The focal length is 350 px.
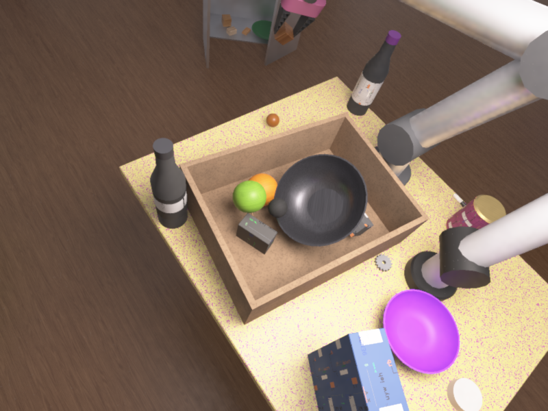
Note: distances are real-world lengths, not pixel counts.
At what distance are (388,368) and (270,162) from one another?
495 mm

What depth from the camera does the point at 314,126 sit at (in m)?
0.772

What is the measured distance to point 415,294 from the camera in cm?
71.3

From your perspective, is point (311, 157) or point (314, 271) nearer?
point (314, 271)

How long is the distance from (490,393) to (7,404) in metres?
1.310

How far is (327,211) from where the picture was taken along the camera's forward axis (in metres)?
0.751

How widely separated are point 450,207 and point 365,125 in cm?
30.9

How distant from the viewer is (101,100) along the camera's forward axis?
1712mm

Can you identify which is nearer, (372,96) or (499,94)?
(499,94)

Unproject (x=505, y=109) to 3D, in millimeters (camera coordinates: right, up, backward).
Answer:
(375, 155, -573)

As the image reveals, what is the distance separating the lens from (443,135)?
68.3 centimetres

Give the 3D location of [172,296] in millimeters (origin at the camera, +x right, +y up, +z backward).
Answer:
(-377, -341, -1318)

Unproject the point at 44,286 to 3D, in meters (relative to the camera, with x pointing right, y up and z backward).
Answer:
(-0.817, -0.289, -1.256)

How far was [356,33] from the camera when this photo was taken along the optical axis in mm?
2373

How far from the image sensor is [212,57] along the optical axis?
2.004 metres

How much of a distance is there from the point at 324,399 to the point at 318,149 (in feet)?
1.794

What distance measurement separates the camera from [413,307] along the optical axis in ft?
2.371

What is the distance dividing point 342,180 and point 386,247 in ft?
0.565

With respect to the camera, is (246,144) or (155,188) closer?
(155,188)

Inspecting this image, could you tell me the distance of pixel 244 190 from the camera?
26.08 inches

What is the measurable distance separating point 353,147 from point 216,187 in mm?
327

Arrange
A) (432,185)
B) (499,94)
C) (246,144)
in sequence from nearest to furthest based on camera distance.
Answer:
(499,94)
(246,144)
(432,185)

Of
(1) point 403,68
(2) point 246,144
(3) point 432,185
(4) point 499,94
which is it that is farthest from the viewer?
(1) point 403,68
